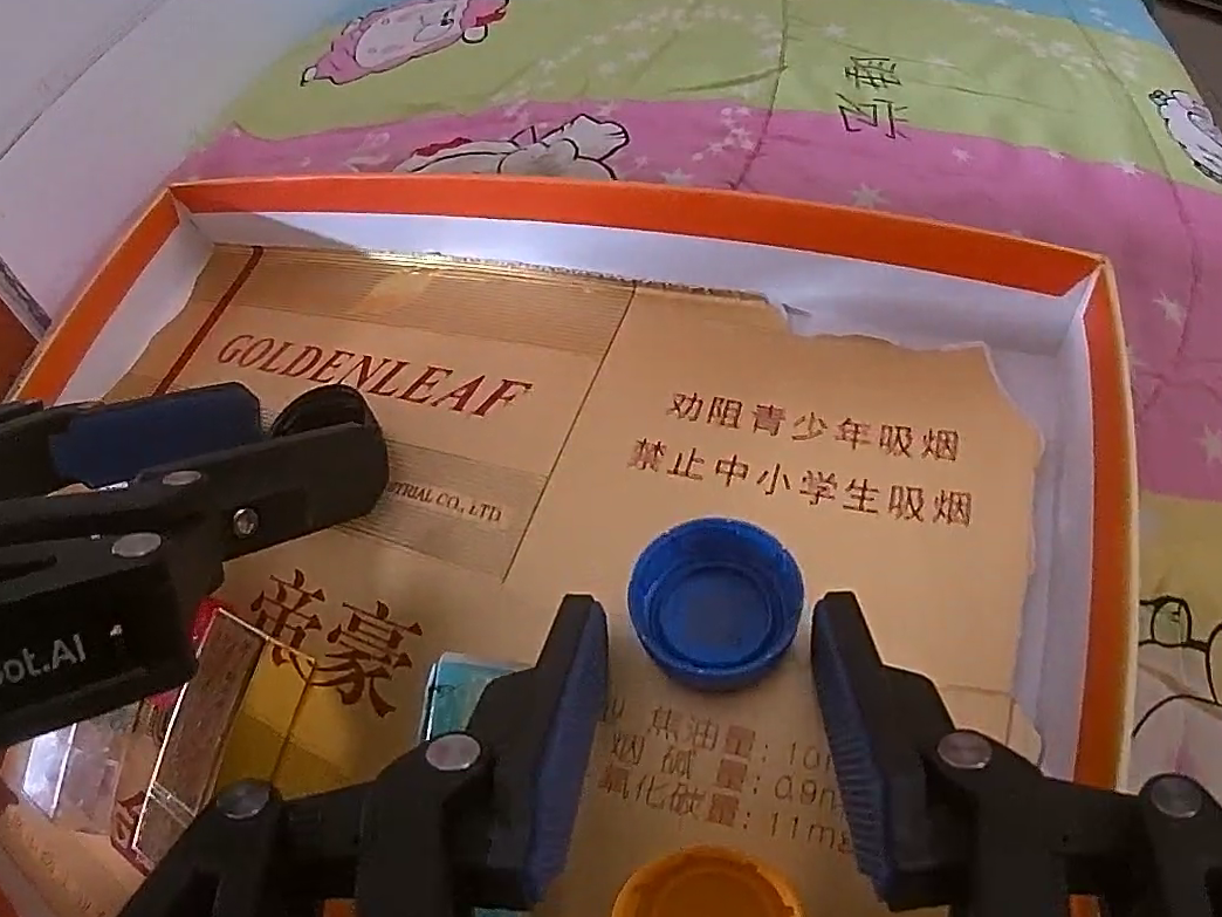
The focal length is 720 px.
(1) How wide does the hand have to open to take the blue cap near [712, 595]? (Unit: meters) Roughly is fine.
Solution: 0.03 meters
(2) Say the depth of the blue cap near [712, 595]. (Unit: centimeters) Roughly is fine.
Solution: 13 centimeters
